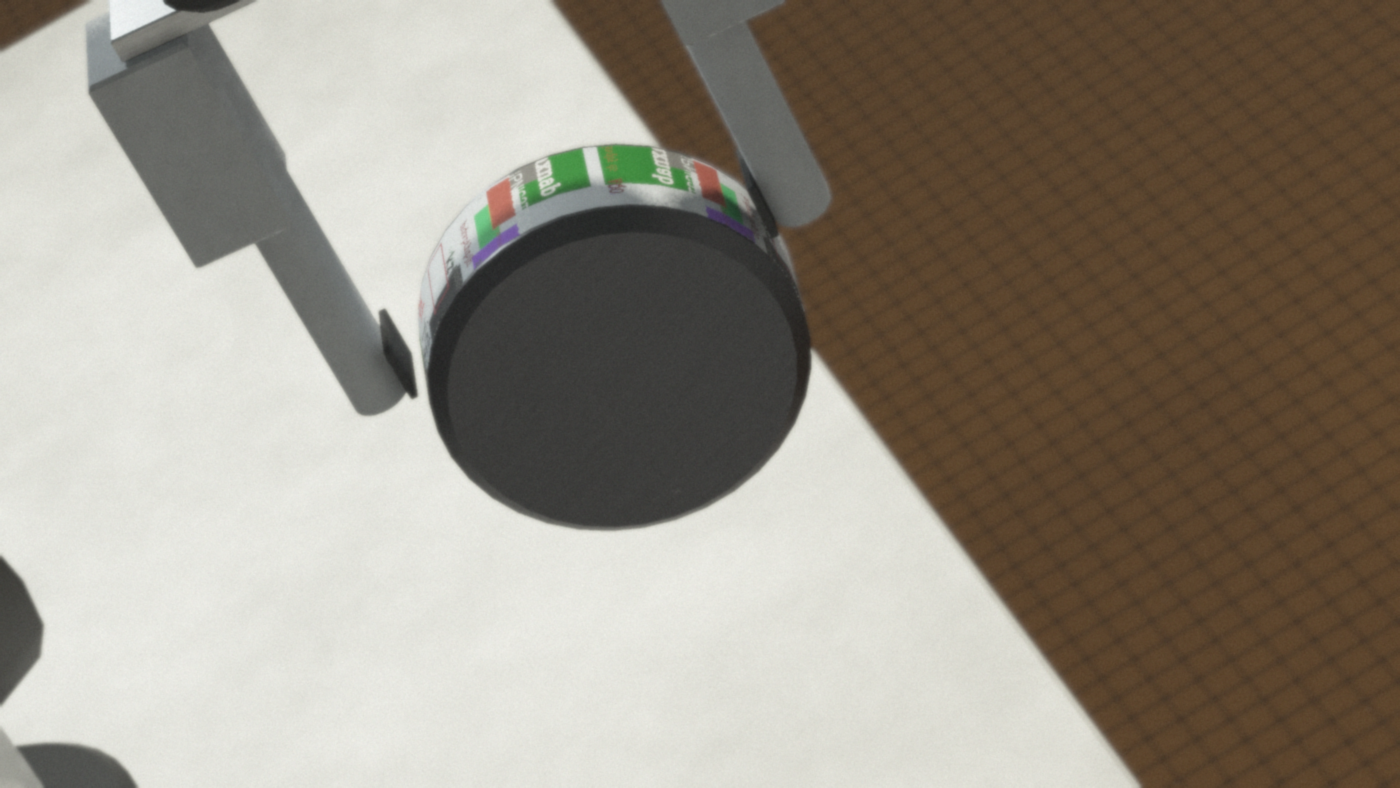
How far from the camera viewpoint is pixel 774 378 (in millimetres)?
978

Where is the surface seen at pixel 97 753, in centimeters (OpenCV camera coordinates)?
(-18.8, 11.2, 138.7)

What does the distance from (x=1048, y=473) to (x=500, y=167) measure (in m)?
1.355

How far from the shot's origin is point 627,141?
1601mm

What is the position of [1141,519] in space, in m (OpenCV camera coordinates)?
(0.284, 0.081, 2.862)

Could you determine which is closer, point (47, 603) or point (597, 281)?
point (597, 281)

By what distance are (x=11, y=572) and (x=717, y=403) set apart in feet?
1.306

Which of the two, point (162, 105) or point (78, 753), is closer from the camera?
point (162, 105)

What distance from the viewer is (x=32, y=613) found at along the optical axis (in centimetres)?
132.6

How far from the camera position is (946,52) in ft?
11.076

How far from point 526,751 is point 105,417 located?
0.309m

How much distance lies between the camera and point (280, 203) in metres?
0.940

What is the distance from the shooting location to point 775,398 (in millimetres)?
981

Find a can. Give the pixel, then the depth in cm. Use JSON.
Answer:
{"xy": [612, 338], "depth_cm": 96.7}

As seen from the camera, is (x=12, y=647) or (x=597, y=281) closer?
(x=597, y=281)

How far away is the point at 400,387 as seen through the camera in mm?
980

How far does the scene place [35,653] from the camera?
134.0cm

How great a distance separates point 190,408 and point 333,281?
63.1 centimetres
